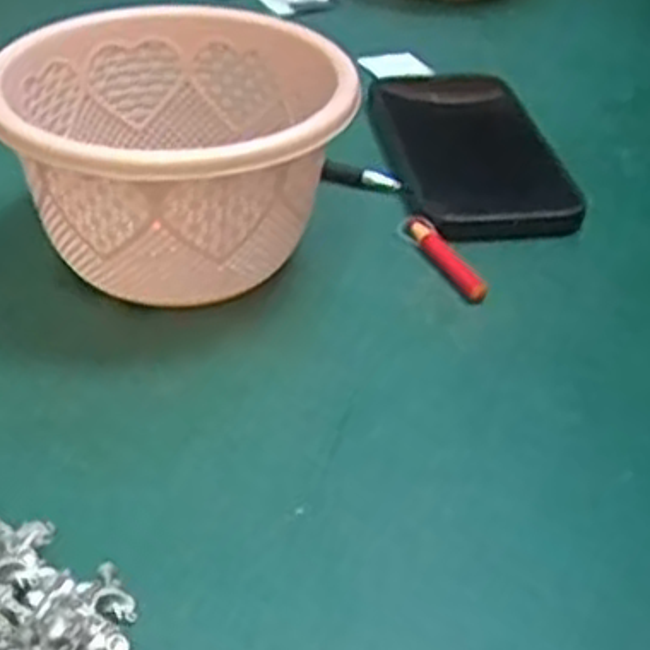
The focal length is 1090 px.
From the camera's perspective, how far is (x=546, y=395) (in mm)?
418

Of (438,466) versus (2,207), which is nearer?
(438,466)

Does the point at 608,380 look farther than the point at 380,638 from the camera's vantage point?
Yes

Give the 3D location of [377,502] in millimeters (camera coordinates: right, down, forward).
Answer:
(18, 59, 372)

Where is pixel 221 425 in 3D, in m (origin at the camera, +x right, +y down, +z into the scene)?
(-0.037, 0.036, 0.395)

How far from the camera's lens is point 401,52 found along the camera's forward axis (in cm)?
64.7

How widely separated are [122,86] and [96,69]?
0.015 m

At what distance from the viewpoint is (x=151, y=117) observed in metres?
0.499

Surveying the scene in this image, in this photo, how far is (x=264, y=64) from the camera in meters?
0.480

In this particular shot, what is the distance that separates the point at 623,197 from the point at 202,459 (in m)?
0.264

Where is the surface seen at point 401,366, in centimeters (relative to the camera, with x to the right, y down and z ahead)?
(2.9, 1.6, 42.2)

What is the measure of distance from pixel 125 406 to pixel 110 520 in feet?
0.193

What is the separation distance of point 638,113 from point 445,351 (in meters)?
0.253

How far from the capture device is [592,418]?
0.413 m

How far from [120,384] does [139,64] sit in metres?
0.159

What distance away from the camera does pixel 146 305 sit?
44.6cm

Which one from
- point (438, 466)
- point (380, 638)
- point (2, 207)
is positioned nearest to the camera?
point (380, 638)

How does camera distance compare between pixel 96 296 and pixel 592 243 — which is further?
pixel 592 243

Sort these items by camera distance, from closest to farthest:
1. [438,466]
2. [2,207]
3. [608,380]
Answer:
[438,466]
[608,380]
[2,207]

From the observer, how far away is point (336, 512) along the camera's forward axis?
366 mm

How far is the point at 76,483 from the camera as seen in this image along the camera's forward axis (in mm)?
364

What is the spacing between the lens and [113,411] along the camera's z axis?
397mm

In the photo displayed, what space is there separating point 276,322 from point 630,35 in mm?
365
